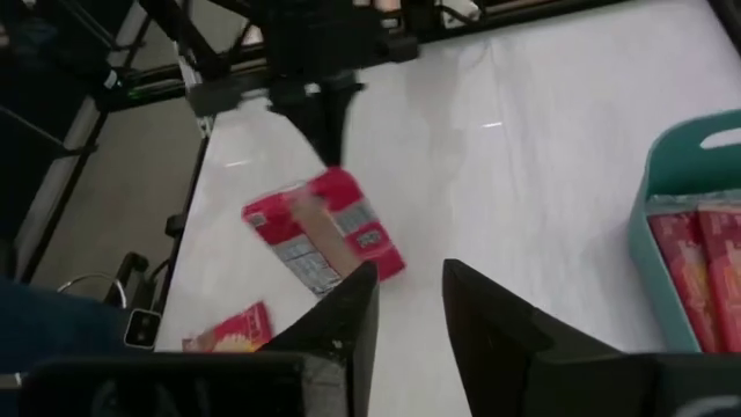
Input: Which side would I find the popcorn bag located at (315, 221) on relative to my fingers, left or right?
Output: Left
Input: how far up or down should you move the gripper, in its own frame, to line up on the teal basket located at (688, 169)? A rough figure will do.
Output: Down 25 millimetres
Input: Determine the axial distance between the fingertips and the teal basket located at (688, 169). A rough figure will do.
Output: 222 millimetres
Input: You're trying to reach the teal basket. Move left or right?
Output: Right
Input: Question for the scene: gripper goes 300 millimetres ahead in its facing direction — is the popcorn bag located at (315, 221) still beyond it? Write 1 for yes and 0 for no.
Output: 0
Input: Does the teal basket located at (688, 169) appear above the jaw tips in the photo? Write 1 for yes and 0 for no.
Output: 1
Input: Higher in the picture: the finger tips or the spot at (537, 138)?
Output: The spot at (537, 138)
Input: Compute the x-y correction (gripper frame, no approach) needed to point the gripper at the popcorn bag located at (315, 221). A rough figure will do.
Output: Left 62 millimetres, down 72 millimetres
